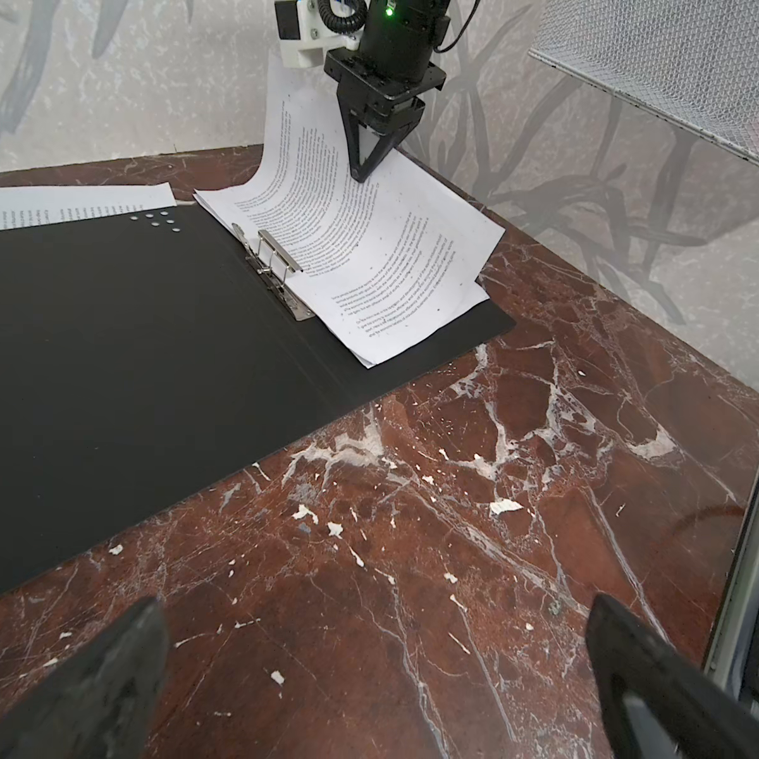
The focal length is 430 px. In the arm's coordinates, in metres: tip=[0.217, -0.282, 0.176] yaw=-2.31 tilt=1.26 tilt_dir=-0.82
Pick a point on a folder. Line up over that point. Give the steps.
Folder: pixel (109, 359)
Going straight down, the gripper lands at: (292, 741)
Error right in the picture ≈ -0.164 m
Error up in the picture ≈ 0.208 m
Picture right, in the arm's axes = (cos(yaw), sin(yaw)) = (cos(-2.31), sin(-2.31)) = (-0.674, -0.739)
Picture up, in the arm's axes = (-sin(yaw), cos(yaw)) = (0.739, -0.674)
Move = error right × picture right + error up × picture up = -0.164 × (-0.674, -0.739) + 0.208 × (0.739, -0.674) = (0.264, -0.019) m
Goal = tip + move = (0.217, -0.282) + (0.264, -0.019) = (0.481, -0.301) m
Distance to move = √(0.264² + (-0.019)²) = 0.265 m
Lined up to begin with (within 0.02 m)? 0.265 ≥ 0.02, so no
